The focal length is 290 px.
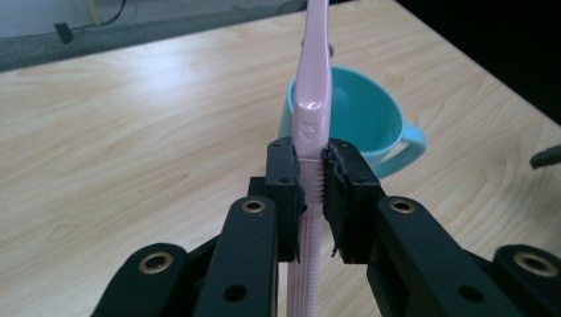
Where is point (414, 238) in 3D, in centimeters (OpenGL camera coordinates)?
(2.9, -1.7, -6.3)

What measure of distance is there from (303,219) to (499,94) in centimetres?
50.0

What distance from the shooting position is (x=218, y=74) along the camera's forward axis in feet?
1.12

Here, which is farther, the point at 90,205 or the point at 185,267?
the point at 90,205

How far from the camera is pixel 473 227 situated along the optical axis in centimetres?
29.4

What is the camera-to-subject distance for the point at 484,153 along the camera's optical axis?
1.192 feet

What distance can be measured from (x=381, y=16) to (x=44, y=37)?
1327 mm

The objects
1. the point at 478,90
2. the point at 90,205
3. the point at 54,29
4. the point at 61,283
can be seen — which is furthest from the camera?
the point at 54,29

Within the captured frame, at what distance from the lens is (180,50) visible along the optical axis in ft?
1.15

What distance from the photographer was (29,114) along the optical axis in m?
0.26

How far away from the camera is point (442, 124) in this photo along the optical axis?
1.238 ft

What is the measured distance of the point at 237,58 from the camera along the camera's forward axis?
364 mm

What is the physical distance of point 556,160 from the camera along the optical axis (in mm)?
299

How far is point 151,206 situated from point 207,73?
0.572 ft

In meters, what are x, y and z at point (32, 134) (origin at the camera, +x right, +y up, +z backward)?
(-0.218, 0.022, -0.250)

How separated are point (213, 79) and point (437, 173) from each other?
0.28 metres

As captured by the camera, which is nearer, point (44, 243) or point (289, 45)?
point (44, 243)
